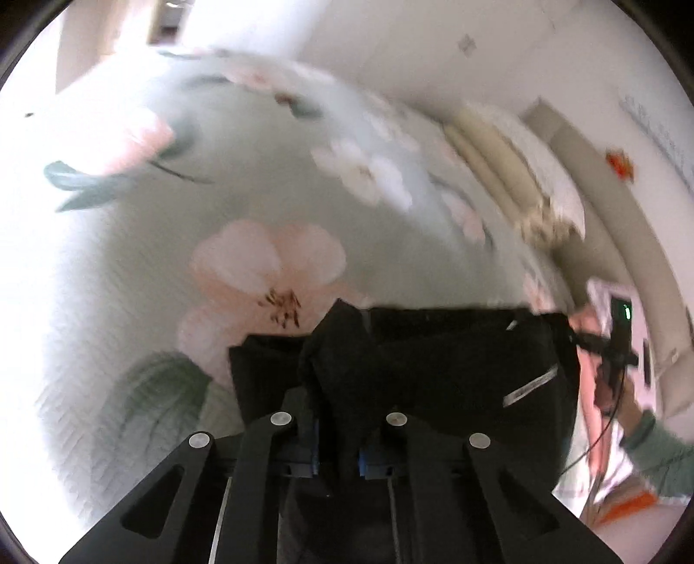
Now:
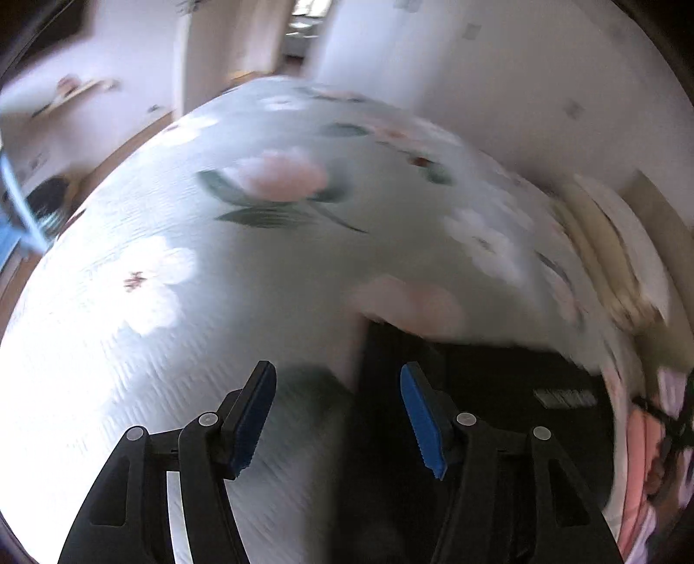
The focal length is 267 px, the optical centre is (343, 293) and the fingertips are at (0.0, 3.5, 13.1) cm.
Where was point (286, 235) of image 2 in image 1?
[125, 207]
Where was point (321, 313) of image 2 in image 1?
[163, 286]
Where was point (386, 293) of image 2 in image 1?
[240, 243]
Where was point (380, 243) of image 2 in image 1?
[232, 190]
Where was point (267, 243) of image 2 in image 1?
[105, 222]
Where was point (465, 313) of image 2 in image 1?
[347, 251]
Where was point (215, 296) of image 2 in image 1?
[56, 301]
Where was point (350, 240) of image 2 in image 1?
[198, 193]
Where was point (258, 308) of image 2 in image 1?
[97, 301]
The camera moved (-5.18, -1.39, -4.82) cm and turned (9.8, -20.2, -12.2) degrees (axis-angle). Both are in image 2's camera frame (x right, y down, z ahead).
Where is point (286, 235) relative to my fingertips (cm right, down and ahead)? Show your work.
Same point in image 1: (125, 207)
Lens distortion: too large to triangulate
Depth ≈ 31.6 cm
Right of the camera ≈ -6.9 cm
Down from the camera ≈ -7.1 cm
From the fingertips = (right, down, depth) - fingertips = (-6.9, -7.1, 31.6) - (0.0, 3.5, 13.1) = (-6.9, -10.6, 18.5) cm
Between the fingers? no
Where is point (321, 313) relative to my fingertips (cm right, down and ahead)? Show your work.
Same point in image 1: (163, 286)
Lens distortion: too large to triangulate
Depth ≈ 27.3 cm
Right of the camera = (x - centre x) × depth / focal length = (321 - 343) × 27.3 / 267 = -2.2 cm
Down from the camera = (y - centre y) × depth / focal length = (313 - 293) × 27.3 / 267 = 2.0 cm
From the fingertips = (right, down, depth) - fingertips = (-2.2, 2.0, 27.3) - (0.0, 3.5, 13.1) = (-2.2, -1.5, 14.2) cm
Between the fingers? no
